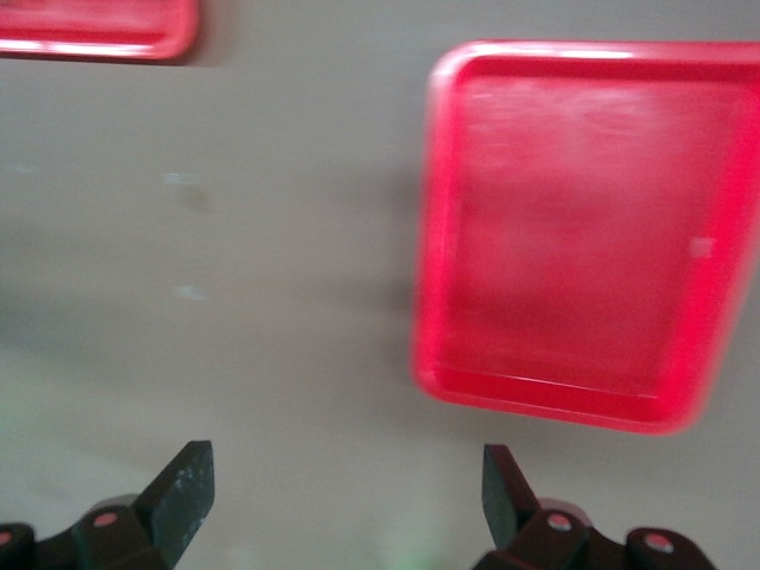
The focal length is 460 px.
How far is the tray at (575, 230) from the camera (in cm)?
40.7
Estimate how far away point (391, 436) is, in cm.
54.2
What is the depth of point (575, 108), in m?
0.380
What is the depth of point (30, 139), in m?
0.517
